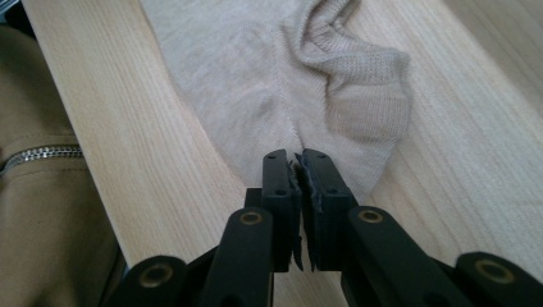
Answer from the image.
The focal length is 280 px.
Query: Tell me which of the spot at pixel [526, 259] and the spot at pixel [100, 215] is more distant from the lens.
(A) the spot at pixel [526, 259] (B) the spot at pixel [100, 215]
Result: (B)
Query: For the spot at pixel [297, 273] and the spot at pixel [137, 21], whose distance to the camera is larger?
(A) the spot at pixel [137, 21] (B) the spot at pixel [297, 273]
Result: (A)
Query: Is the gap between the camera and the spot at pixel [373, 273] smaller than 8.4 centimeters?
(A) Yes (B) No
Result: (A)
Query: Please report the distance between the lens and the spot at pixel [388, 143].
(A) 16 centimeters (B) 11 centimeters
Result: (B)
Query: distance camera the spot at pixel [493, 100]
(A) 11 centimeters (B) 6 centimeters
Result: (A)
